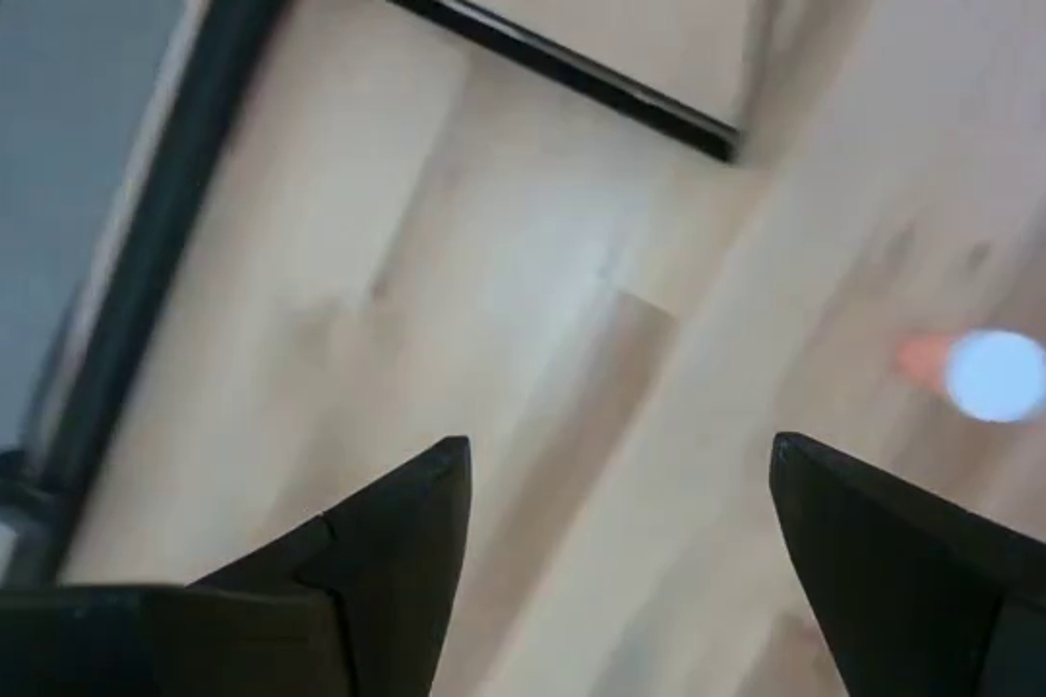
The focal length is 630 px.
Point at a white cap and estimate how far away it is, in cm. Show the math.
Pixel: (1002, 374)
Edge pixels: (1001, 332), (1001, 421)
Apparent size = 421 - 332 = 89 px
Real size: about 2.6 cm
Depth = focal length * real size / apparent size = 630 * 2.6 / 89 = 18.4 cm
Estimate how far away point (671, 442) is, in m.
0.26
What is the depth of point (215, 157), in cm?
29.2
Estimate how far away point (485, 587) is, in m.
0.29
